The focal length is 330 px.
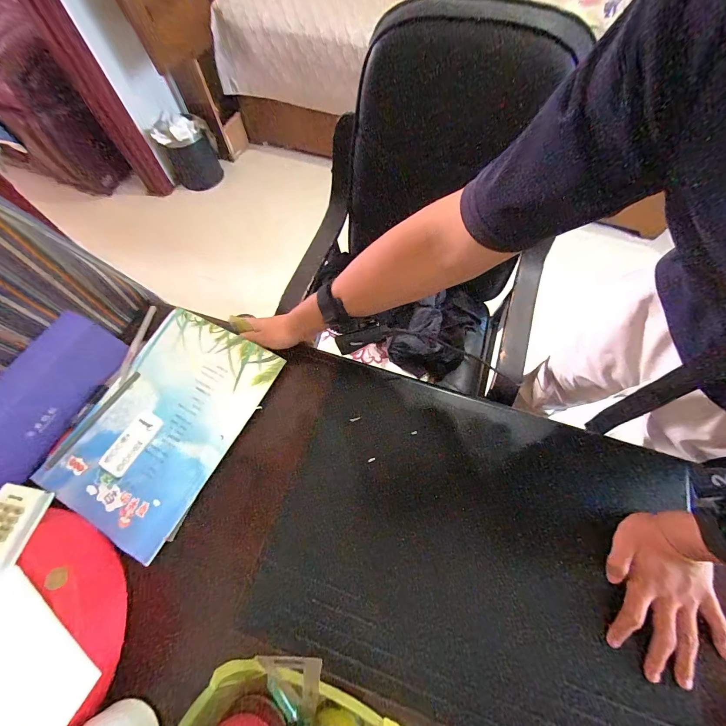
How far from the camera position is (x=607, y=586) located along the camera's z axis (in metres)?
0.381

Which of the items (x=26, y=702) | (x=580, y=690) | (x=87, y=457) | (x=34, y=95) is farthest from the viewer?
(x=34, y=95)

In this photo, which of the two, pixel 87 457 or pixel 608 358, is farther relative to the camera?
pixel 608 358

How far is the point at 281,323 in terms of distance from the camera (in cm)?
47.0

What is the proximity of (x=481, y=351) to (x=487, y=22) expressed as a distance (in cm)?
63.1

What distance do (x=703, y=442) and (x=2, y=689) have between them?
811 millimetres

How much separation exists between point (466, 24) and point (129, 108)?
1.754 metres

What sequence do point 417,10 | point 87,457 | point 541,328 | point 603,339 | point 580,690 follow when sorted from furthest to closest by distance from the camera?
1. point 541,328
2. point 417,10
3. point 603,339
4. point 87,457
5. point 580,690

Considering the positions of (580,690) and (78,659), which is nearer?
(78,659)

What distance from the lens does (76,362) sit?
0.450 meters

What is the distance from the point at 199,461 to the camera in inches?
16.89

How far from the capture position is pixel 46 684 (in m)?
0.294

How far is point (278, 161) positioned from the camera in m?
1.825

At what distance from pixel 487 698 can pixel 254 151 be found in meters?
2.183

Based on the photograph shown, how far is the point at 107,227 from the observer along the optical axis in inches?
65.84

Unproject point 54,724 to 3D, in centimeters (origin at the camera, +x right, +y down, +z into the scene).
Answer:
(-26.1, 30.6, 27.9)

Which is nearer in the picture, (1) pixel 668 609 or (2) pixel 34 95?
(1) pixel 668 609

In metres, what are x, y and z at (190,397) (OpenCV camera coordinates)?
(-0.243, 0.049, 0.465)

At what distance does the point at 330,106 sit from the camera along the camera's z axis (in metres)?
1.499

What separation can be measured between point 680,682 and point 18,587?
671 millimetres

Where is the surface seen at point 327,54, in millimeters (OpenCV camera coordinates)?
(-138, -1188, 1267)

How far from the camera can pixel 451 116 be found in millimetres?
669

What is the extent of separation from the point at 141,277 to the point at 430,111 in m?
1.831
